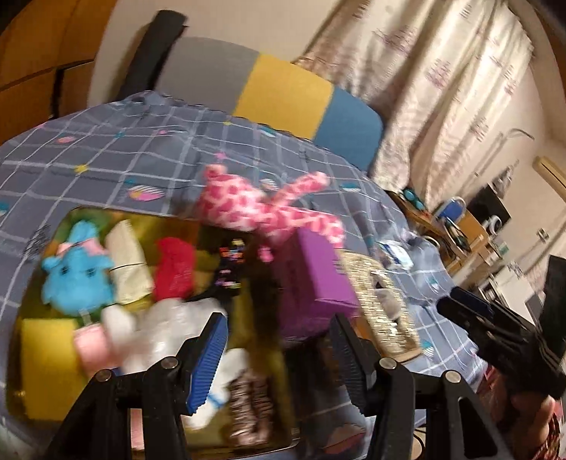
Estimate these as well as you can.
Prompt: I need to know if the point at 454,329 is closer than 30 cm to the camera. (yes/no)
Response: No.

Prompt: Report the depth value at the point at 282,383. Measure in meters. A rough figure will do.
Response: 0.19

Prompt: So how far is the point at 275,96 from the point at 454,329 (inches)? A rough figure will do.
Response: 44

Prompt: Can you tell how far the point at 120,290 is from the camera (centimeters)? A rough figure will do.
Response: 21

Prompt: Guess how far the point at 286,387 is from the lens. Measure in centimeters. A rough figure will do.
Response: 18

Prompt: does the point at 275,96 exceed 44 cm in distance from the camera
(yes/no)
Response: Yes.

